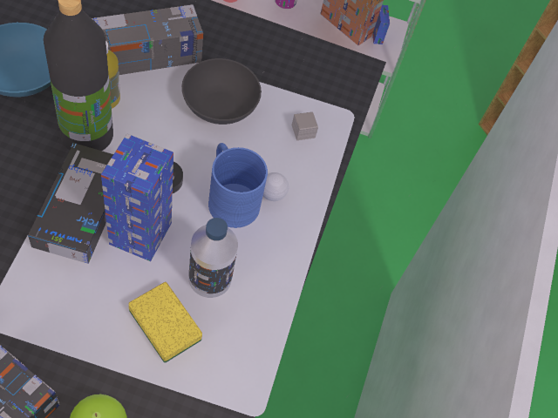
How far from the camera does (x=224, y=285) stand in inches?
46.50

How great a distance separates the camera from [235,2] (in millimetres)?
2333

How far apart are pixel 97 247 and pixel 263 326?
0.950ft

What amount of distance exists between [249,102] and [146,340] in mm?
472

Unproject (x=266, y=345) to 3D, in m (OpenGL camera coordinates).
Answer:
(-0.019, -0.206, -1.176)

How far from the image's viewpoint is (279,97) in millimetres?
1425

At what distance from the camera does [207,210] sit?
1.282m

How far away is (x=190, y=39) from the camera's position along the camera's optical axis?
138.0 centimetres

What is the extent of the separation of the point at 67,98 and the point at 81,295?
299mm

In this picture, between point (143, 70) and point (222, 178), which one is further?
point (143, 70)

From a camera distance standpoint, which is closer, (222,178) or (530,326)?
(530,326)

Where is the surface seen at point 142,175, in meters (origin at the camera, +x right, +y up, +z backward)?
(-0.186, 0.046, -1.061)

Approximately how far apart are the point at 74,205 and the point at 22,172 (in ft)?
0.440

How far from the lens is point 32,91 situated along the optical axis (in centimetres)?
130.7

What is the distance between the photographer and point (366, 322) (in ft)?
7.194

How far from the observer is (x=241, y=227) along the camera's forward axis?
1274 millimetres

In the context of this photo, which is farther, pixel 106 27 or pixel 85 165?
pixel 106 27
